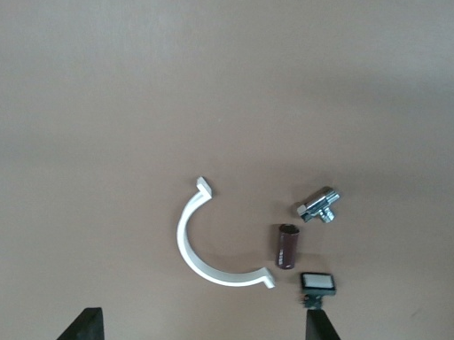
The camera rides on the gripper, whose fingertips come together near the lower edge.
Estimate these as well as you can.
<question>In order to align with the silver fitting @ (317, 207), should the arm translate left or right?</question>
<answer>Right</answer>
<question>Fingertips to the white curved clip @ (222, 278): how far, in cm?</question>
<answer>About 37 centimetres</answer>
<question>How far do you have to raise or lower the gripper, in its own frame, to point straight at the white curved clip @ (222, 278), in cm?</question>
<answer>9 centimetres down</answer>
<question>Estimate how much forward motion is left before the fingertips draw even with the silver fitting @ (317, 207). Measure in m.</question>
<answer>About 0.31 metres</answer>
